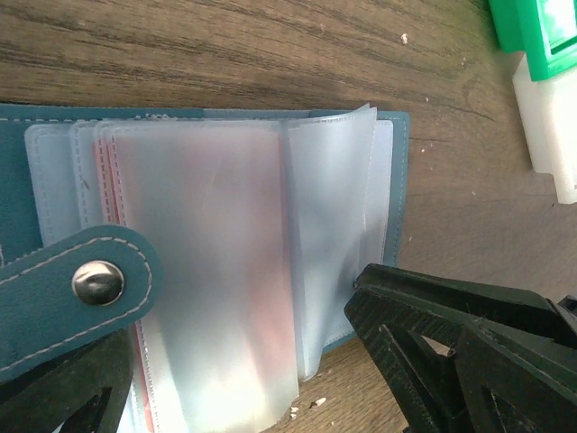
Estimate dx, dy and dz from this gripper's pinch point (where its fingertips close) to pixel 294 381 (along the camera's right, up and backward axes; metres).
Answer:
(0.000, -0.029, -0.043)

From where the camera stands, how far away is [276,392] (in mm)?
131

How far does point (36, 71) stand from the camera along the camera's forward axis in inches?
3.34

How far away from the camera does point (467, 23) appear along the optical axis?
0.212 meters

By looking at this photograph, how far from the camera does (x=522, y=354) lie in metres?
0.077

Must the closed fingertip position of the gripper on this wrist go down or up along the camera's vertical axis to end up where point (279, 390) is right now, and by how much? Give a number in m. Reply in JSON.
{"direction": "down", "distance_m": 0.029}

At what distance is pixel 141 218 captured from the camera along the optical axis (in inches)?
3.56

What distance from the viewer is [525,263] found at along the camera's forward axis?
32.7 centimetres

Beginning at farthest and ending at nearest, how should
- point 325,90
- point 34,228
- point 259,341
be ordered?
point 325,90, point 259,341, point 34,228

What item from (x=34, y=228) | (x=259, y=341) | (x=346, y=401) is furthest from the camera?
(x=346, y=401)

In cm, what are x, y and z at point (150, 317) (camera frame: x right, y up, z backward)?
(-3.9, -2.7, -9.6)

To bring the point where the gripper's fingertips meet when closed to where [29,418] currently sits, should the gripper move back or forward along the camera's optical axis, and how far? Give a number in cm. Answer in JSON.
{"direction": "back", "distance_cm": 3.5}

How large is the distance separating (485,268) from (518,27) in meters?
0.164

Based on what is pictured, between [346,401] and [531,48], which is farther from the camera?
[531,48]

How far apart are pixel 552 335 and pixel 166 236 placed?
0.497ft

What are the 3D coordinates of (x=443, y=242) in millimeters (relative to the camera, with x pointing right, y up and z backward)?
(95, -14, -222)

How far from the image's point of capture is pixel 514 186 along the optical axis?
0.287 m

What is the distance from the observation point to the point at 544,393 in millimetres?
63

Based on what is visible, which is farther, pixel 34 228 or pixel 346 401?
pixel 346 401

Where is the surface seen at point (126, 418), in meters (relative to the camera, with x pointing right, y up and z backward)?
(-0.047, -0.056, -0.099)

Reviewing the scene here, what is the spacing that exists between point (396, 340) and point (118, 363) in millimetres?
96

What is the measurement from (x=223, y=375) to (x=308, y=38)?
0.126m

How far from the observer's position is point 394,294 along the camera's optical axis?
0.134 m

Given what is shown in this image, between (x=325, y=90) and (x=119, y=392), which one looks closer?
(x=119, y=392)

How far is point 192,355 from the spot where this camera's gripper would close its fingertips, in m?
0.033

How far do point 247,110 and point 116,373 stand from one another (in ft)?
0.290

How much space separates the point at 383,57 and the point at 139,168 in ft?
0.425
